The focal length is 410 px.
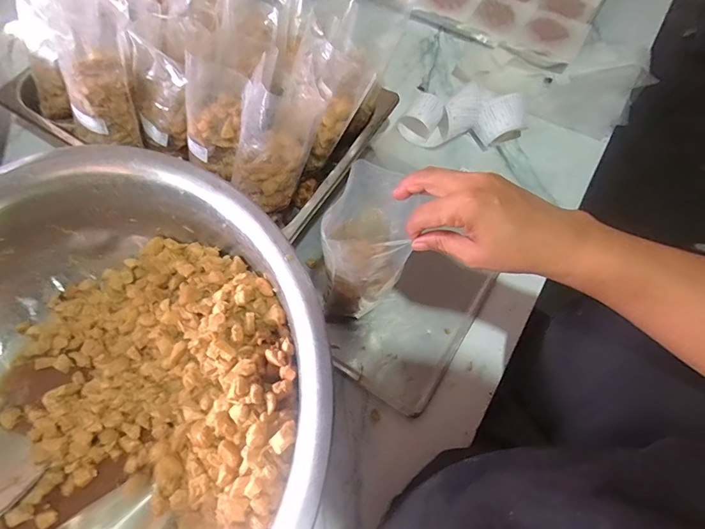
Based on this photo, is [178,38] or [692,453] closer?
[692,453]

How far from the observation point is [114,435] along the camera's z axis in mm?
490

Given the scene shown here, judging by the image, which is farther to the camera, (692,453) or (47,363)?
(47,363)

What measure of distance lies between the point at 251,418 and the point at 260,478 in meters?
0.056

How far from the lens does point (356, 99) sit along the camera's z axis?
1.670ft

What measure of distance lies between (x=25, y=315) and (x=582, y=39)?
3.243ft

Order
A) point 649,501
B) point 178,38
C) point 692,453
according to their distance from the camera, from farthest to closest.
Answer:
point 178,38 → point 692,453 → point 649,501

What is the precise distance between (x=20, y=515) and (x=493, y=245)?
0.589m

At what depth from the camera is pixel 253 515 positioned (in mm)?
372

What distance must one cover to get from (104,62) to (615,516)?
2.170 ft

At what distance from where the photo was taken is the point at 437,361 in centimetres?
53.9

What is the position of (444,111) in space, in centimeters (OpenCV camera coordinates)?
(14.5, -24.2, 64.3)

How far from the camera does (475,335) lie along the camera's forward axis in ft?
1.816

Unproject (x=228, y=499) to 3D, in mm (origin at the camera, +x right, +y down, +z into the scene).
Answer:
(-115, 218, 376)

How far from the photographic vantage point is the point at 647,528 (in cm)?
18.0

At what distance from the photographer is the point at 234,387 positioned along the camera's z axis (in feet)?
1.330

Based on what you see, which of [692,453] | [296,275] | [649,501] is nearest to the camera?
[649,501]

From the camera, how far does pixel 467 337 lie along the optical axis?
1.813ft

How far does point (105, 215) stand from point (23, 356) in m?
0.216

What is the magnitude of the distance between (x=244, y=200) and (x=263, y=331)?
0.144m

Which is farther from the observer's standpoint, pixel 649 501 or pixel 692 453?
pixel 692 453

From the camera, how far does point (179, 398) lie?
468 millimetres

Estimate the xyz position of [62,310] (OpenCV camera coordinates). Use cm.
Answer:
(-38.1, 6.1, 53.3)
